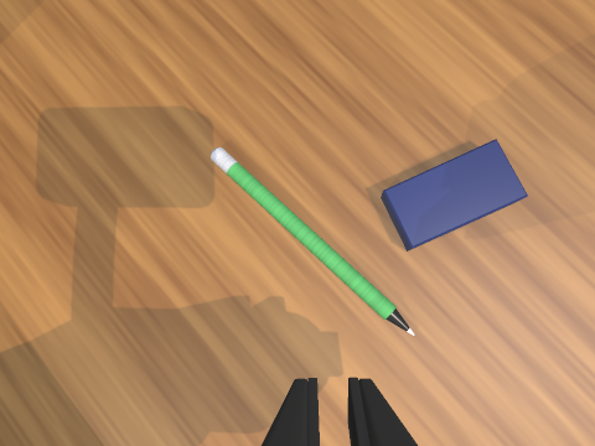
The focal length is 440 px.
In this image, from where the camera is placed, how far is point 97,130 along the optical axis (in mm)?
206

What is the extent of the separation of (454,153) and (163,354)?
0.490ft

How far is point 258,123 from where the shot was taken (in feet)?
0.646

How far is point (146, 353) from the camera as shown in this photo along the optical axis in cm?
18.8

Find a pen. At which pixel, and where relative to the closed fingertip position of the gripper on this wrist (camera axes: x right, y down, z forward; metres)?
[309,239], offset (-0.004, -0.037, 0.069)

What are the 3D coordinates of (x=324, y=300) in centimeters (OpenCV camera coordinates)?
(1.1, 3.2, 18.2)

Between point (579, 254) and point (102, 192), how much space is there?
0.668ft

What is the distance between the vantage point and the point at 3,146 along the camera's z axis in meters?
0.211

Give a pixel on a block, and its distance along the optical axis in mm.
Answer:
[453, 195], 167 mm

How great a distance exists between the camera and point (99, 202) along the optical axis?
0.201 metres

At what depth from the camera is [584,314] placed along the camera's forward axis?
170 millimetres

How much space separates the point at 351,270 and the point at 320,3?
12.3cm

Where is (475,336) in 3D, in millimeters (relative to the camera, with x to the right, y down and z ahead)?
(70, 45, 173)

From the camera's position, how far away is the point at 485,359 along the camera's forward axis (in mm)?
172

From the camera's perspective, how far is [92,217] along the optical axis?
0.656 feet

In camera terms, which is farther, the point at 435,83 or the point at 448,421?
the point at 435,83

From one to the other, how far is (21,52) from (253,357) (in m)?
0.184
